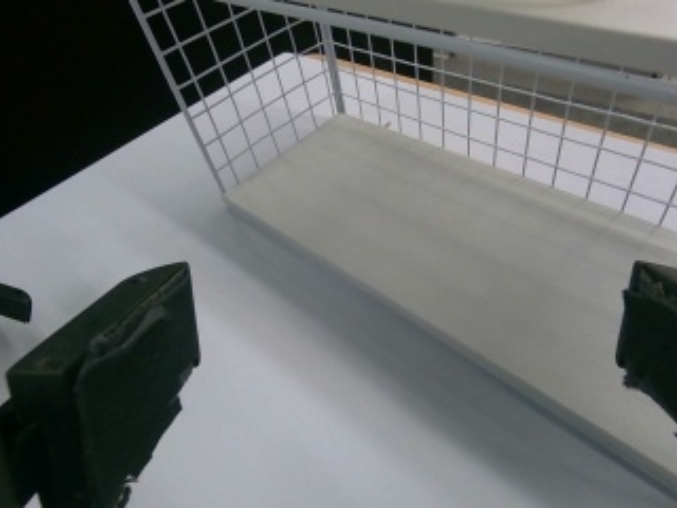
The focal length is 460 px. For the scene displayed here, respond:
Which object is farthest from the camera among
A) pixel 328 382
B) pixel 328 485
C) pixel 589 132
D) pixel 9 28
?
pixel 9 28

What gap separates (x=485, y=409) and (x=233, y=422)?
149 millimetres

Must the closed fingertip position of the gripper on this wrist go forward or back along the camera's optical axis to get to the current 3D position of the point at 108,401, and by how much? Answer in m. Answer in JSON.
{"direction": "back", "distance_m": 0.045}

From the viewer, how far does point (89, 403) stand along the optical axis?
6.3 cm

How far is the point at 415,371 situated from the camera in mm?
277

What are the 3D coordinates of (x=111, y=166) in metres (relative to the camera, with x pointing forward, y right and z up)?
(0.514, -0.246, 0.096)

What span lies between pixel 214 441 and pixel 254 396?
0.109 feet

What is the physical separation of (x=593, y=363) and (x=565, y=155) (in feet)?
0.676

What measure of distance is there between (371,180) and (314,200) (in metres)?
0.050

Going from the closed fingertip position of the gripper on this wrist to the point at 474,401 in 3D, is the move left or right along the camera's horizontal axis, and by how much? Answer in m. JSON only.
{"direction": "right", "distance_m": 0.062}

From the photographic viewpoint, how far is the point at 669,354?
7.6cm

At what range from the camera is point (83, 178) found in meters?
0.506

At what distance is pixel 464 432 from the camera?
247 mm

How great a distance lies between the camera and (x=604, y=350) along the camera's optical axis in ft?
0.805

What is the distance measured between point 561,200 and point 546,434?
0.171 m

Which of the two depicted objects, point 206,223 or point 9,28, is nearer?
point 206,223

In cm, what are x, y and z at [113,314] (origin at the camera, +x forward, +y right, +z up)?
(7.3, -3.5, -0.9)

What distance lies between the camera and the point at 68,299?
38.3 centimetres

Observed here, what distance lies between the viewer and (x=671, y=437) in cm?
21.0

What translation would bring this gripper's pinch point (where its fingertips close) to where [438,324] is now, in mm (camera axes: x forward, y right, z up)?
(167, 46, -37)

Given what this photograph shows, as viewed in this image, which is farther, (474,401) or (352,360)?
(352,360)

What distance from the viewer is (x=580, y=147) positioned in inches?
15.13

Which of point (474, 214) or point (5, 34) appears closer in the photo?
point (474, 214)

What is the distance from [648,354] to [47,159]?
96.3 cm

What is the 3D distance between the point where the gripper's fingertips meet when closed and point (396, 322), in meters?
0.197

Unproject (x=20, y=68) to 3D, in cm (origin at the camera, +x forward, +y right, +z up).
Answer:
(78.1, -51.9, 30.3)

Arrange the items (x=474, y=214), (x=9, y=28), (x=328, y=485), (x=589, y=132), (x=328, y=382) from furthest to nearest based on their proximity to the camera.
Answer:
(x=9, y=28)
(x=589, y=132)
(x=474, y=214)
(x=328, y=382)
(x=328, y=485)
